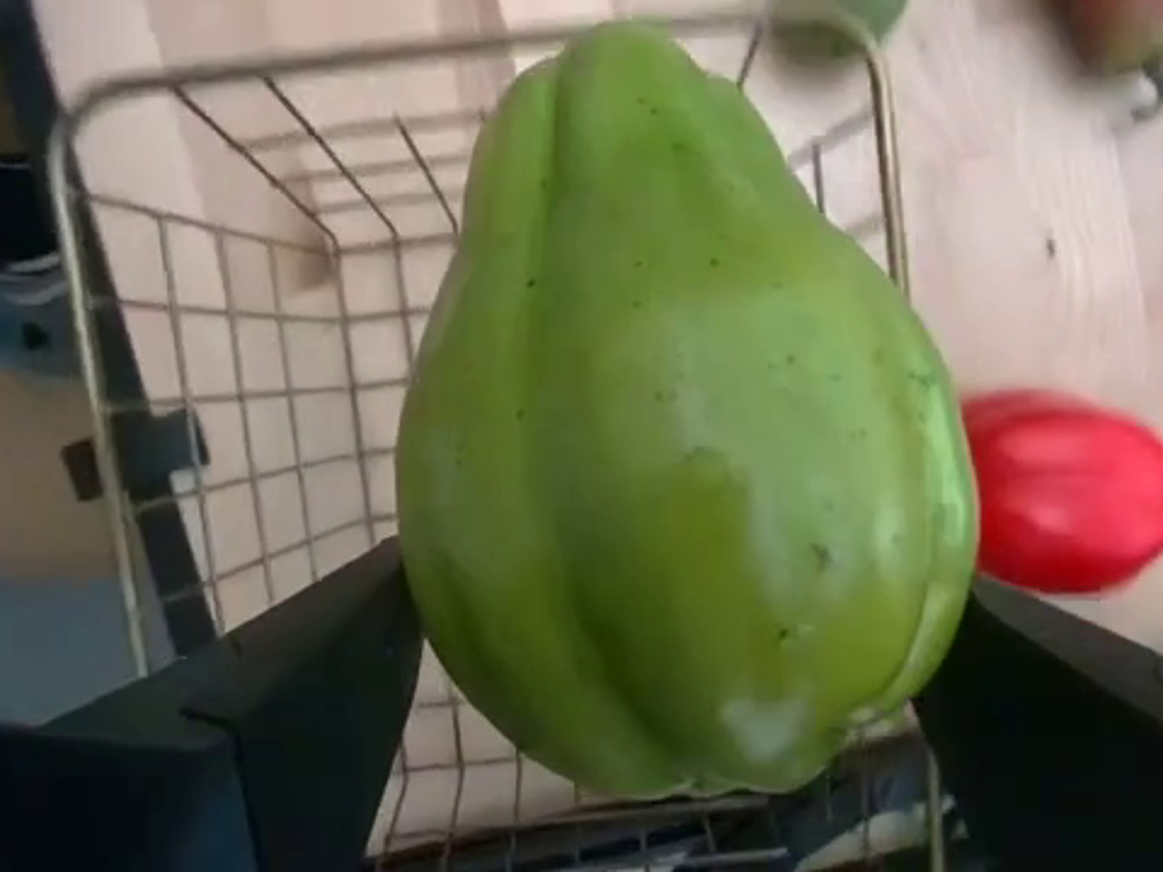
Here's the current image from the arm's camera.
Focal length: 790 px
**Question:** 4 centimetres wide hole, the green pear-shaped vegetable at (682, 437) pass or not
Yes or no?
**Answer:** no

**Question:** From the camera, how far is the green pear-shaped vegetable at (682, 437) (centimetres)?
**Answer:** 7.9 centimetres

